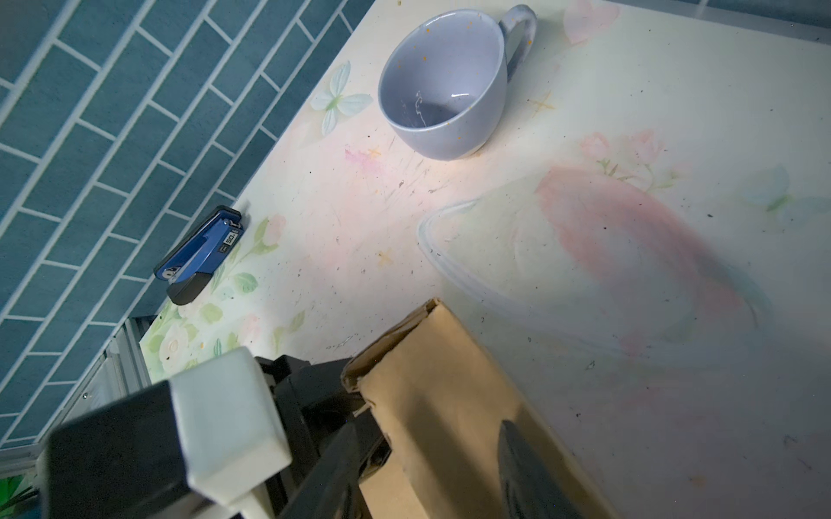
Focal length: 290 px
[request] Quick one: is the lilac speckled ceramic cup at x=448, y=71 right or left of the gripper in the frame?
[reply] right
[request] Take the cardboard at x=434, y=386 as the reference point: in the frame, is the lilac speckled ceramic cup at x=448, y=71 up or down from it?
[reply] up
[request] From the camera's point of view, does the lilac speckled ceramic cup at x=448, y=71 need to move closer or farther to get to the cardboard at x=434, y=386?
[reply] closer
